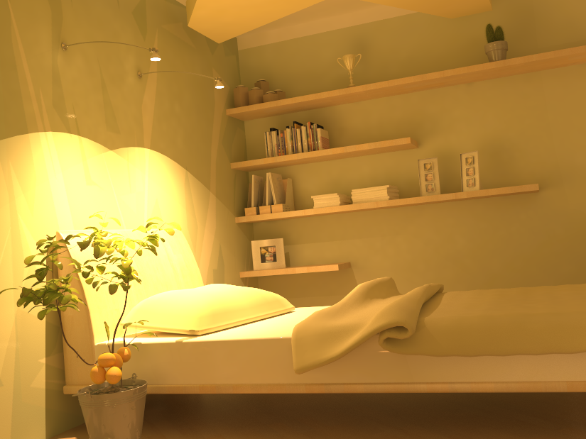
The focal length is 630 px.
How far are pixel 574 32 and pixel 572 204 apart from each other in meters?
1.12

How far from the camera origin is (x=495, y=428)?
2292 mm

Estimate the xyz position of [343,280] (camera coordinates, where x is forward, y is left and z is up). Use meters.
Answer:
(4.61, -0.37, -0.45)

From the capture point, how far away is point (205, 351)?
254 cm

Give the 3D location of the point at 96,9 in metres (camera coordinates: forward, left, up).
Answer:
(3.33, 1.04, 1.11)

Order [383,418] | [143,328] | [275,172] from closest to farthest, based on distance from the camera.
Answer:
1. [383,418]
2. [143,328]
3. [275,172]

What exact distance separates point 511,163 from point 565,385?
7.85 feet

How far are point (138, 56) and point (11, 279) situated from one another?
1.59 m

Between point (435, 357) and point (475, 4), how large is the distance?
2637mm

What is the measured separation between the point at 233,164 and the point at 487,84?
6.13 feet

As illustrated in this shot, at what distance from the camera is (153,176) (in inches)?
144

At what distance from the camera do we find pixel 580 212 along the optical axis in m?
4.03

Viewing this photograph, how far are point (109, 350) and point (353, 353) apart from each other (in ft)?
3.55

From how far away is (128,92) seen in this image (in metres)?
3.52

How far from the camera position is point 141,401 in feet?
7.88

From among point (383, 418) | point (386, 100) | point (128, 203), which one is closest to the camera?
point (383, 418)

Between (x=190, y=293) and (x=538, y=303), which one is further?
(x=190, y=293)

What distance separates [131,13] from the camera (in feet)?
11.9

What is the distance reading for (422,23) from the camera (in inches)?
174

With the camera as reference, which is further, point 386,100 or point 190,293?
point 386,100

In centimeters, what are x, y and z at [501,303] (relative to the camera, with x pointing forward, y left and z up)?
(252, -84, -34)

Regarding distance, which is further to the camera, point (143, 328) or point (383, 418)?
point (143, 328)

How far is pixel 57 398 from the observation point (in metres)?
2.81
